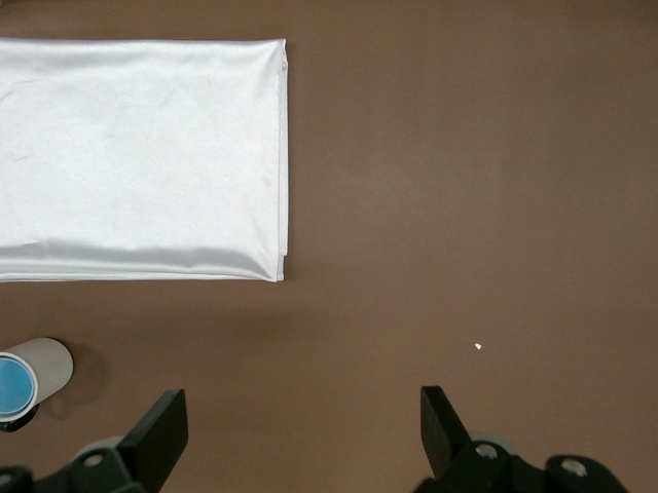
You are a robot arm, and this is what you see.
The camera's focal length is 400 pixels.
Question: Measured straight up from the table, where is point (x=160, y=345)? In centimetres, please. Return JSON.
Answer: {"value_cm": 0}

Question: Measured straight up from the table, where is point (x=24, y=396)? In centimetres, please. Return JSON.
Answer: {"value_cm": 9}

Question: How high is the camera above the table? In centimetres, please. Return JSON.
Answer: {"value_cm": 60}

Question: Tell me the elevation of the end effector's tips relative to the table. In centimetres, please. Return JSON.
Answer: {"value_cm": 44}

